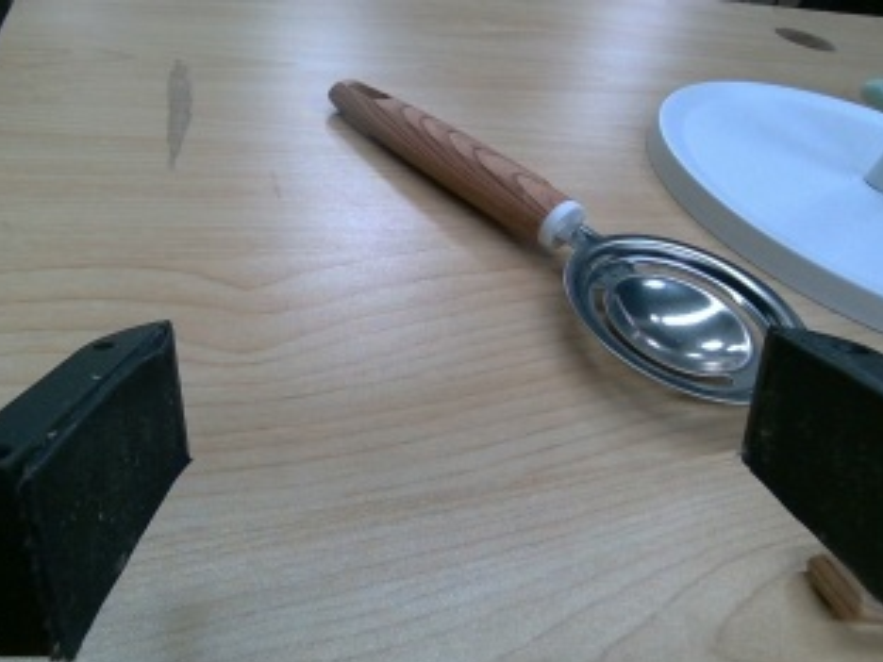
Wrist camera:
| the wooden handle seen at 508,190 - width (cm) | 1.8 |
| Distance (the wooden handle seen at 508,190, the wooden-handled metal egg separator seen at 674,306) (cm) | 6.5 |
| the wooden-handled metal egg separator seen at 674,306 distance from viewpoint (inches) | 7.1 |
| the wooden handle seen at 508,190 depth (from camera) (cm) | 20.4 |
